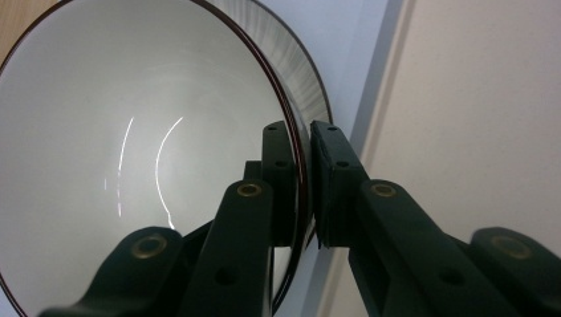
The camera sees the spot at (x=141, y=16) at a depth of 12 cm.
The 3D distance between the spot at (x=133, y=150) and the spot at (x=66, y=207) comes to 5 cm.
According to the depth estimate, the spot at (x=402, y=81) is 16 cm from the camera.
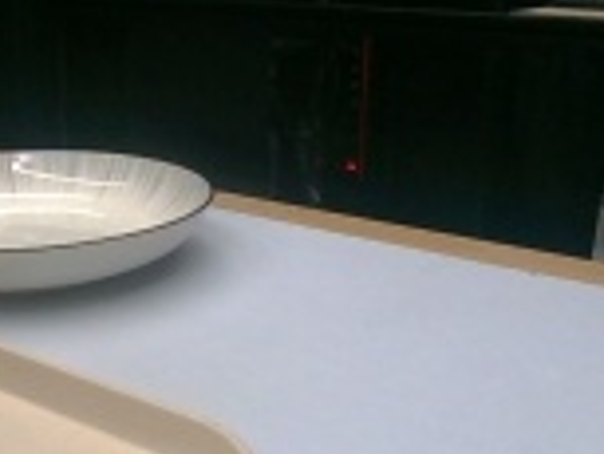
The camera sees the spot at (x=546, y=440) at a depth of 27 cm.
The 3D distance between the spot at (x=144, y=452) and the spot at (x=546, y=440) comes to 12 cm.
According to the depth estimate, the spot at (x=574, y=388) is 30 cm from the camera.
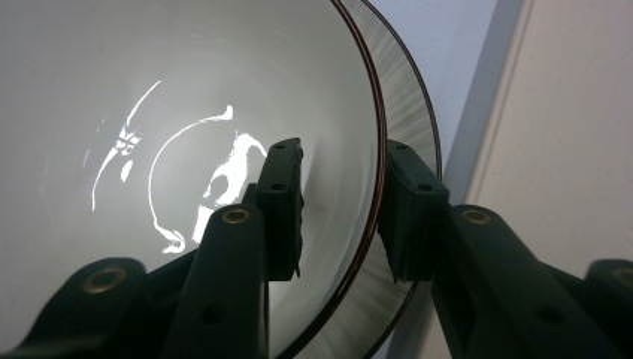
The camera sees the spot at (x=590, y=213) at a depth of 13 cm.
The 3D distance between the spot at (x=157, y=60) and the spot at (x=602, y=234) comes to 20 cm.
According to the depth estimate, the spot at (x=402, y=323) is 13 cm from the camera.
